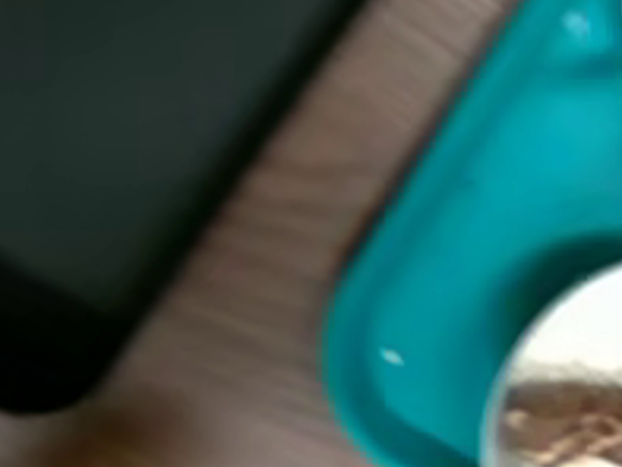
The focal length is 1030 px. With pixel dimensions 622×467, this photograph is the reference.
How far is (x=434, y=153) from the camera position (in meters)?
0.325

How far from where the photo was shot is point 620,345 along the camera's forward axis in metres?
0.325

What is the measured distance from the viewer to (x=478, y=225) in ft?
1.101

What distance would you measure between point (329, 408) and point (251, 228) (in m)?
0.065

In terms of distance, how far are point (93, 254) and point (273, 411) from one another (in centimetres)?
7.5

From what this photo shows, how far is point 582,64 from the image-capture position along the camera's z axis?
0.324 m

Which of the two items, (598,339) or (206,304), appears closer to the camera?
(598,339)

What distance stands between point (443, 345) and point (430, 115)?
0.076 metres

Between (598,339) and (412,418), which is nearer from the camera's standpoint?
(598,339)

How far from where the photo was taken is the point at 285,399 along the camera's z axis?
13.86 inches

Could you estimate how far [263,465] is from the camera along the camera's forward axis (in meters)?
0.356

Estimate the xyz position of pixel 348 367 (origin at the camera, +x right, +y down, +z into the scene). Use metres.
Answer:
(0.013, 0.043, 0.335)

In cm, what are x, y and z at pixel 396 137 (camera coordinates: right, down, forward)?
(2.8, -3.1, 33.4)

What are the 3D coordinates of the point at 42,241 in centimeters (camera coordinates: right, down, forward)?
(-7.8, 0.3, 34.3)

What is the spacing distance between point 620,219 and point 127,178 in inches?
6.13

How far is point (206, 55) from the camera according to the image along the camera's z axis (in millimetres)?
330

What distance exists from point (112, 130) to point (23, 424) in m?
0.098

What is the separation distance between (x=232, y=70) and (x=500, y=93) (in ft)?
0.269

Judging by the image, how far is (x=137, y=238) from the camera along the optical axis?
0.341m

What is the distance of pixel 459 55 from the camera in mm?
329
